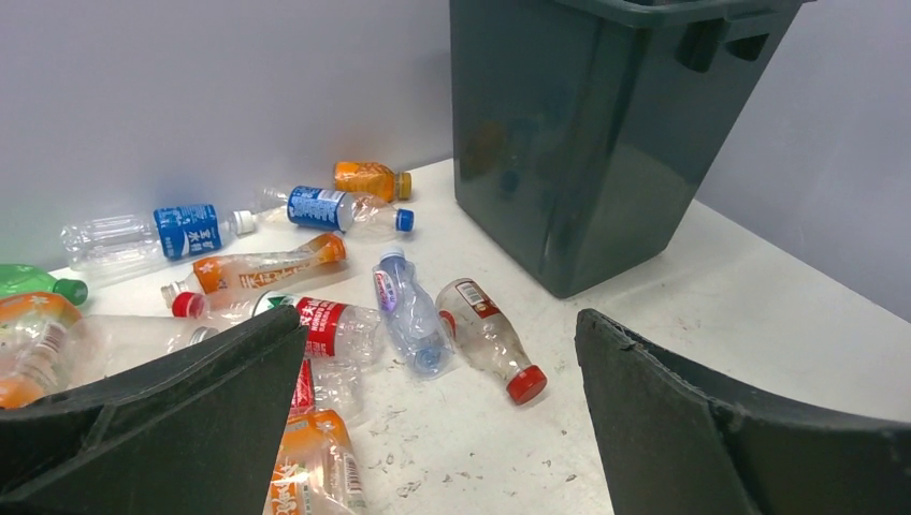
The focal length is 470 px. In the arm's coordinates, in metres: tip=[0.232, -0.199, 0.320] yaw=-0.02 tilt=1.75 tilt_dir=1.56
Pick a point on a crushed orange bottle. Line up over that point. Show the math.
Crushed orange bottle: pixel (312, 461)
Spot straight below the gripper: below the image
Gap right in the image ≈ -0.091 m
Gap up in the image ≈ 0.072 m
Image right, in the arm's axes = (cos(yaw), sin(yaw)) = (cos(-0.02), sin(-0.02)) = (1.000, -0.020)
Image up, in the arm's axes = (-sin(yaw), cos(yaw)) = (0.020, 1.000)
Move = gap right * image right + gap up * image up = -0.091 * (1.000, -0.020) + 0.072 * (0.020, 1.000) = (-0.090, 0.074) m
New position = tip + move = (0.232, -0.199) + (-0.090, 0.074) = (0.142, -0.125) m
Distance to move = sqrt((-0.090)^2 + 0.074^2) = 0.117 m
Lined up to begin with (within 0.02 m)? 0.117 >= 0.02, so no
